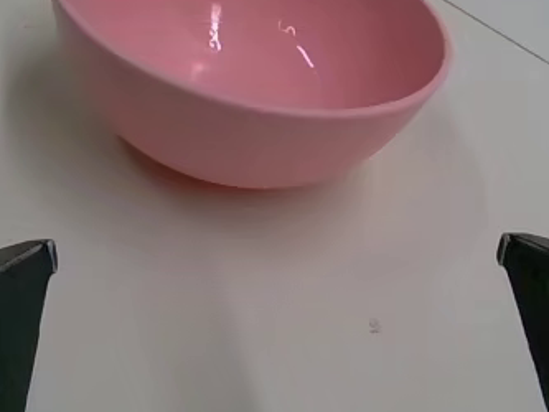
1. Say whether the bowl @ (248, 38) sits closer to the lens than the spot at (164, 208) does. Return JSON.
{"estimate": false}
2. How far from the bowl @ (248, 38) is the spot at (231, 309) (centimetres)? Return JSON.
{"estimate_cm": 12.6}
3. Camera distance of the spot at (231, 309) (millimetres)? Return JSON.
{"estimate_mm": 197}
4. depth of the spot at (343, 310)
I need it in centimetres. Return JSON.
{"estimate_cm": 20.6}
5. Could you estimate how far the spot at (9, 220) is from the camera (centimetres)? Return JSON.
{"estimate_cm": 20.4}
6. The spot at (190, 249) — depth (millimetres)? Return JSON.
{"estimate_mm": 210}
